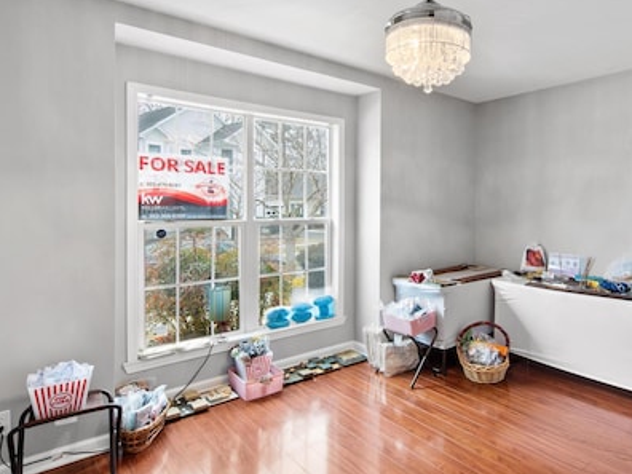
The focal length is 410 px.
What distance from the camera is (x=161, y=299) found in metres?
3.31

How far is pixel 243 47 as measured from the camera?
2.96 m

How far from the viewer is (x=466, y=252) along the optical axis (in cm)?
444

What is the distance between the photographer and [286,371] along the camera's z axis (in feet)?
12.2

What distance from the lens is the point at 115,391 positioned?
3.08m

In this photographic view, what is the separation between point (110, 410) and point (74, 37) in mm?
2022

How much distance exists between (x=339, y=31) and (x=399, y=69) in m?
1.04

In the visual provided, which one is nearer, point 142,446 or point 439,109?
point 142,446

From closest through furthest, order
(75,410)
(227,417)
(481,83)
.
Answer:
(75,410) < (227,417) < (481,83)

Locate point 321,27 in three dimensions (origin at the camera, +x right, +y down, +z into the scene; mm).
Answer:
(51, -1408, 2668)

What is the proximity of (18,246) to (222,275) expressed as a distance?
134 centimetres

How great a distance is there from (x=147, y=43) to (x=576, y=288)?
145 inches

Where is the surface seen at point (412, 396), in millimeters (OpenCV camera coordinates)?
(750, 1172, 3129)

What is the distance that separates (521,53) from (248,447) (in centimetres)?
326

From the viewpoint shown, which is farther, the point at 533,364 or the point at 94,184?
the point at 533,364

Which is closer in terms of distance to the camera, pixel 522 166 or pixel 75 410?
pixel 75 410

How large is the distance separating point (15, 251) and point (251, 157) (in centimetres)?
162

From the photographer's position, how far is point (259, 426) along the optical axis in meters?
2.89

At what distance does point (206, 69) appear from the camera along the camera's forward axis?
3222mm

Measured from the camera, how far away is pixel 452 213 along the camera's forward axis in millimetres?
4277

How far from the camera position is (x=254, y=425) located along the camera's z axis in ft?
9.58

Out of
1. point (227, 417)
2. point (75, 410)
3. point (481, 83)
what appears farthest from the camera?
point (481, 83)

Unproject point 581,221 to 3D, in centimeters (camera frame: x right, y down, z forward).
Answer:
(247, -14, 344)
